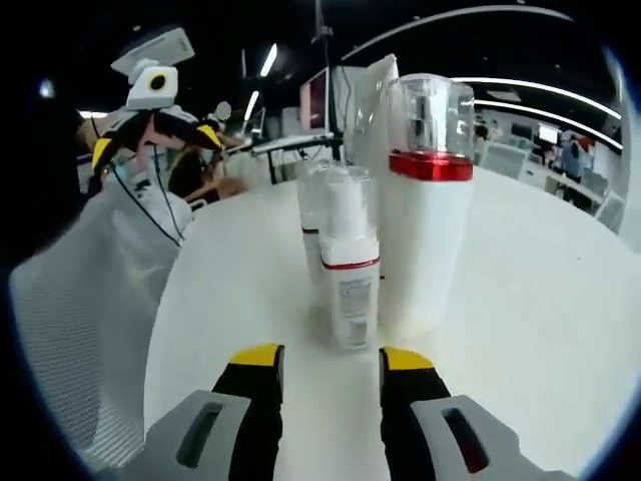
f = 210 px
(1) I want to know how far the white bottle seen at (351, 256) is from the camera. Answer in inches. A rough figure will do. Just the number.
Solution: 4
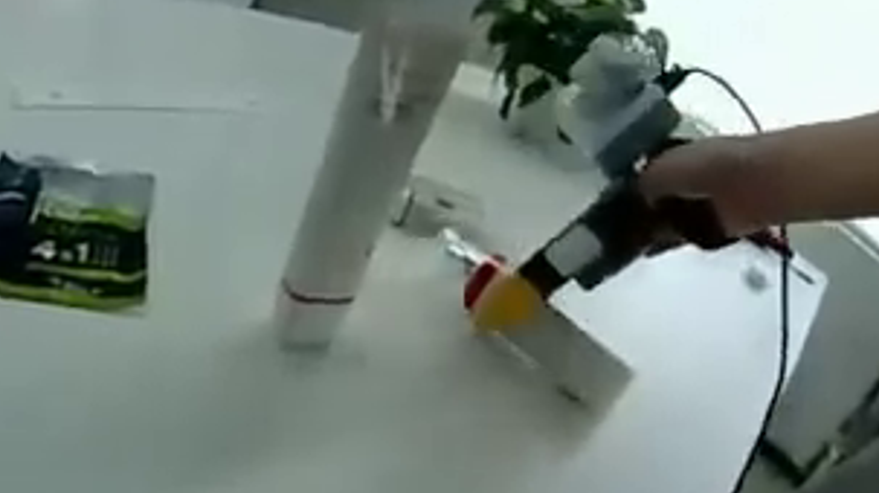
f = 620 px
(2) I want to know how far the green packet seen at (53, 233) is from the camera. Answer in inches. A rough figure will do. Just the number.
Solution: 13
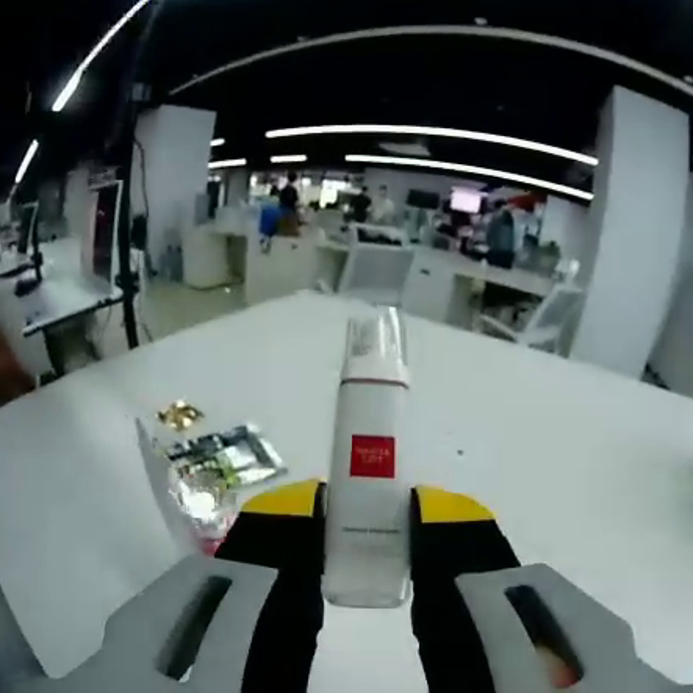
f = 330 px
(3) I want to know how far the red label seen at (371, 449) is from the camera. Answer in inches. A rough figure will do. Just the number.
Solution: 4
